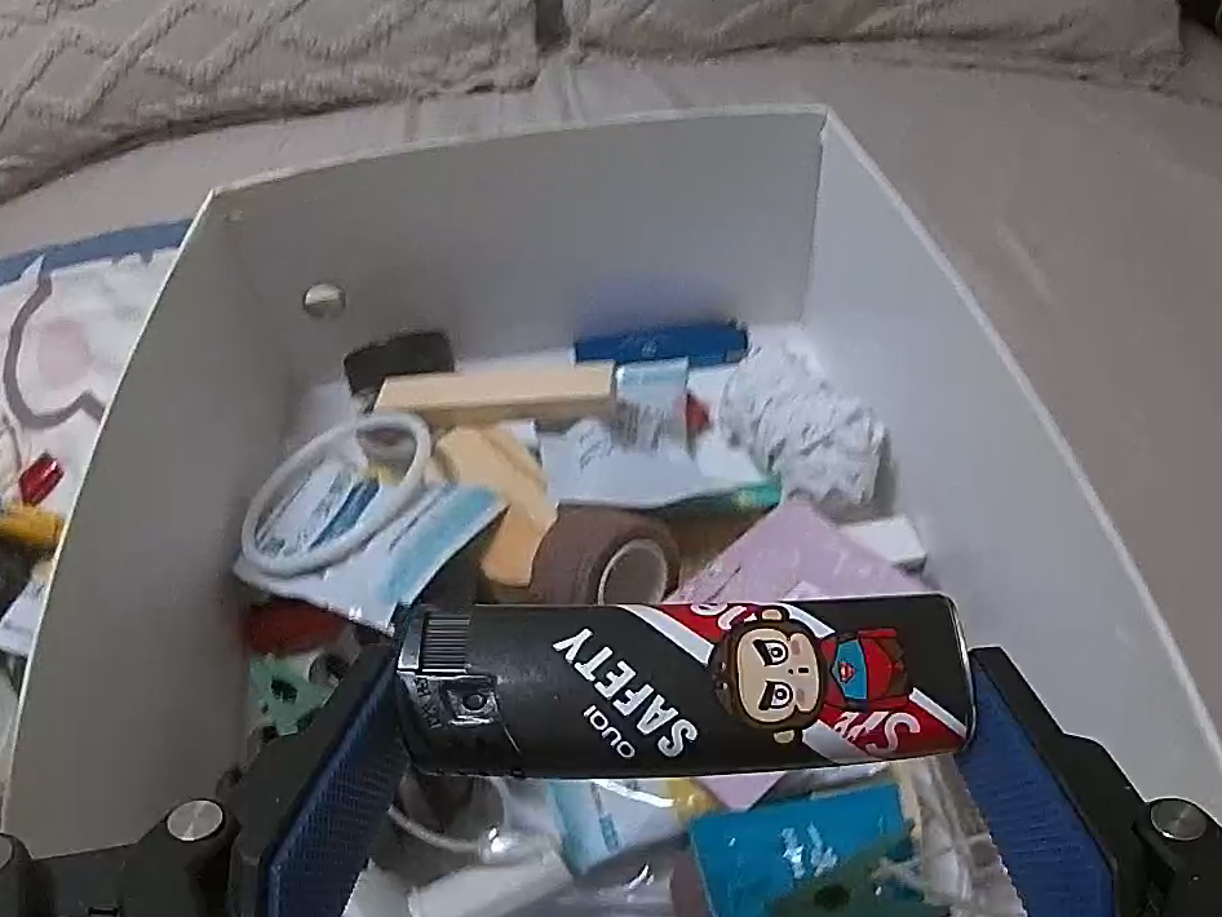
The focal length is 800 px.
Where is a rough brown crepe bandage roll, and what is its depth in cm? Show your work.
Location: (603, 557)
Edge pixels: (535, 555), (677, 555)
Apparent size = 677 - 535 = 142 px
Physical size: about 4.4 cm
Depth = focal length * physical size / apparent size = 800 * 4.4 / 142 = 24.8 cm
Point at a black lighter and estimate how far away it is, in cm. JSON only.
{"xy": [776, 685], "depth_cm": 10.1}
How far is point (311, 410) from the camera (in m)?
0.344
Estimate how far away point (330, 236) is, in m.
0.302
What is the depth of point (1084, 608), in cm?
17.6
